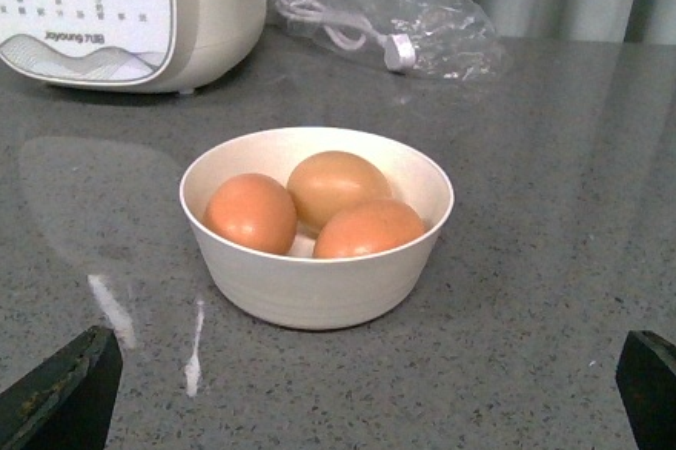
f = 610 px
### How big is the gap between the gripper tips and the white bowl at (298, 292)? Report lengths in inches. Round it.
Roughly 5 in.

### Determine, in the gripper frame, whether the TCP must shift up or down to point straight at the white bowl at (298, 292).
Down.

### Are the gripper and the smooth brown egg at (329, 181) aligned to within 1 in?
Nope.

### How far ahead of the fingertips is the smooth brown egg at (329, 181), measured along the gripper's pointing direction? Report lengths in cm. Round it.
Roughly 18 cm.

